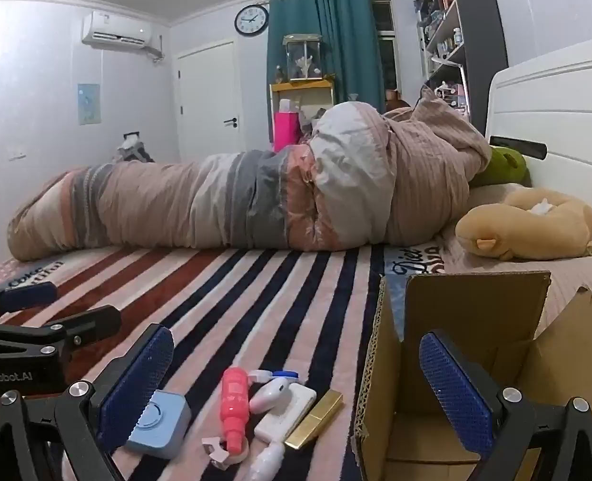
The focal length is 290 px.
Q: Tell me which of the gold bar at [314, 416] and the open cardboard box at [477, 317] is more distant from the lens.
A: The gold bar, I'd say.
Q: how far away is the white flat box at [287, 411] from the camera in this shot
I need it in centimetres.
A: It's about 27.6 cm away.
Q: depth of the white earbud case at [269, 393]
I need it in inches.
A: 11.0 in.
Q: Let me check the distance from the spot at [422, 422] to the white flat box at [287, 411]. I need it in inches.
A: Close to 5.8 in.
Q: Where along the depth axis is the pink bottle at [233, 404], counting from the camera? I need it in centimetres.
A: It's 26.9 cm away.
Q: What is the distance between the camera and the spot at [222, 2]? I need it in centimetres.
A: It's about 250.2 cm away.
